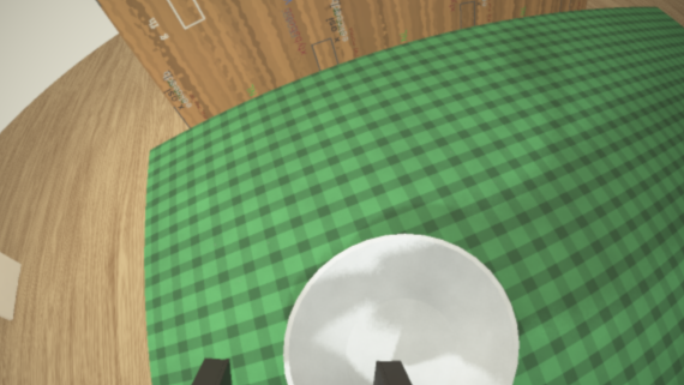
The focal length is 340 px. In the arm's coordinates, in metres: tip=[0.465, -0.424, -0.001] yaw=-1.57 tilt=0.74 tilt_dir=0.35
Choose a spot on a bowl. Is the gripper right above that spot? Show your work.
Bowl: at (407, 322)
Going straight down, the gripper lands at: (310, 378)
Gap right in the image ≈ 0.059 m
Gap up in the image ≈ 0.035 m
Image right, in the arm's axes = (cos(yaw), sin(yaw)) = (cos(-1.57), sin(-1.57)) = (0.001, -1.000)
Image up, in the arm's axes = (-sin(yaw), cos(yaw)) = (1.000, 0.001)
Move = gap right · image right + gap up · image up = 0.059 · (0.001, -1.000) + 0.035 · (1.000, 0.001) = (0.035, -0.059) m
New position = tip + move = (0.465, -0.424) + (0.035, -0.059) = (0.500, -0.483) m
Distance to move = √(0.035² + (-0.059)²) = 0.069 m
Lined up (within 0.02 m)? 0.069 ≥ 0.02, so no
